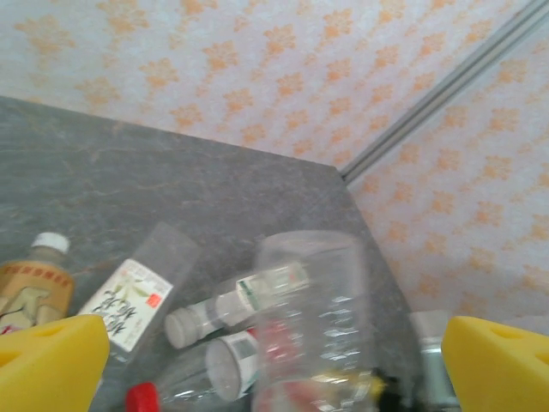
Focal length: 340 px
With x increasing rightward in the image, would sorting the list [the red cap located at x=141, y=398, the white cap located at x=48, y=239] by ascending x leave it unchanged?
no

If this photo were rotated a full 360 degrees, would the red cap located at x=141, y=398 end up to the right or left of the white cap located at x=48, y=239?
right

